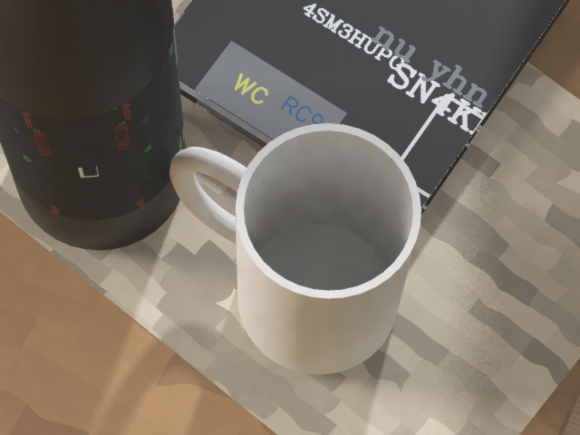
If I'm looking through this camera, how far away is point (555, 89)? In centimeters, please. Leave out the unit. 83
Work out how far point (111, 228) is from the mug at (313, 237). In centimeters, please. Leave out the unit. 9
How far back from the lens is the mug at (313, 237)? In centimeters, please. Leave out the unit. 80
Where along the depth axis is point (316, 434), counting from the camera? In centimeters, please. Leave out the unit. 78
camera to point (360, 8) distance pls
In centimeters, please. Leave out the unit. 83
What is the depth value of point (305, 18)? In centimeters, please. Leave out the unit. 83
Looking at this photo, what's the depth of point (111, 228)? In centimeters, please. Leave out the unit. 78
